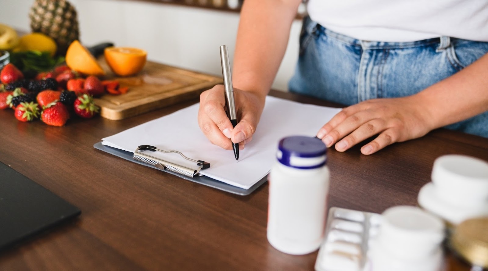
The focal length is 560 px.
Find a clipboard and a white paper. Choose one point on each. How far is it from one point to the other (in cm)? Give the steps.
Clipboard: pixel (185, 176), depth ≈ 64.1 cm
White paper: pixel (221, 158), depth ≈ 68.3 cm
Offset in the image plane ≈ 4.3 cm
Depth offset = 68.3 − 64.1 = 4.2 cm
Straight-line distance = √(offset in the image plane² + depth offset²) = √(4.3² + 4.2²) = 6.0 cm
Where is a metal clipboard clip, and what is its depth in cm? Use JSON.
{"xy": [167, 163], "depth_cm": 64.8}
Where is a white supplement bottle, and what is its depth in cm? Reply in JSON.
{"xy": [299, 195], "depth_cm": 48.2}
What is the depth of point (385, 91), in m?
0.900
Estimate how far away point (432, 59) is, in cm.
84.3
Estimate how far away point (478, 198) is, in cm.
45.1
